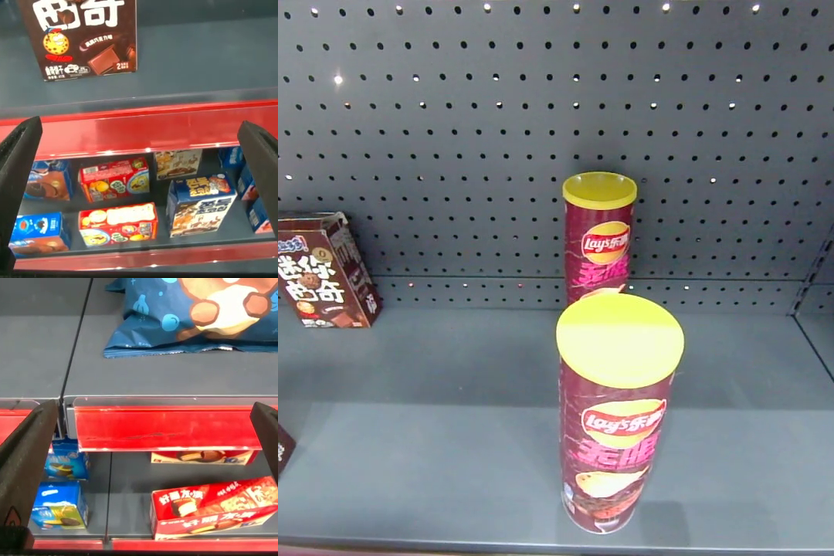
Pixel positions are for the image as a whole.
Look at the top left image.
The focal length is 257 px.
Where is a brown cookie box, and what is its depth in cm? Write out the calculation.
Pixel: (78, 39)
Endpoints: (30, 40), (136, 39)
Span in pixels = √((136 - 30)² + (40 - 39)²) = 106 px
Physical span ≈ 9.2 cm
Distance from the camera = focal length · physical span / span in pixels = 257 · 9.2 / 106 = 22.3 cm
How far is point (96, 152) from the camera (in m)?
0.237
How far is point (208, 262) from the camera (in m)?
0.573
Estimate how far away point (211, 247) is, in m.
0.547
